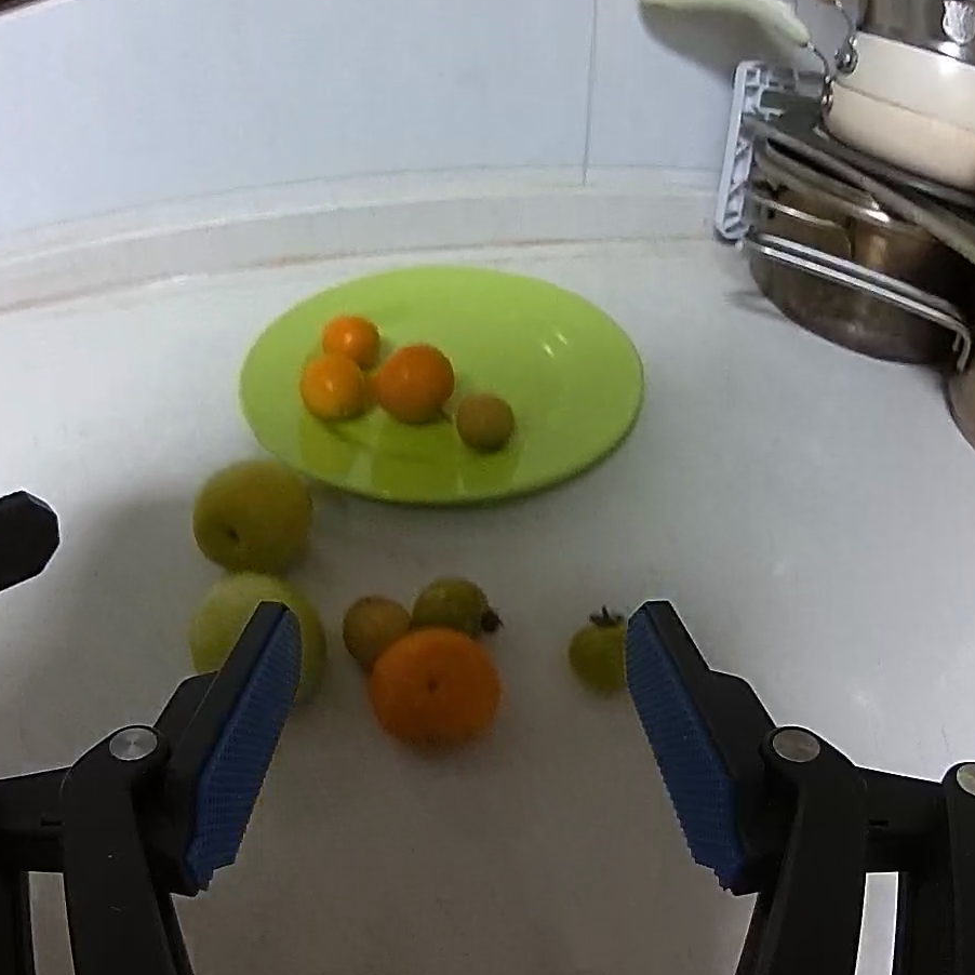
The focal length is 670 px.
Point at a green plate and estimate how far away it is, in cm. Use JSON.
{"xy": [522, 341], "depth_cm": 40.8}
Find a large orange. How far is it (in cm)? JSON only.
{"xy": [432, 682], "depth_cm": 19.9}
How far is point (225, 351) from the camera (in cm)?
41.3
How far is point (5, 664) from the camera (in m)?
0.226
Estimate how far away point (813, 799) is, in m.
0.062
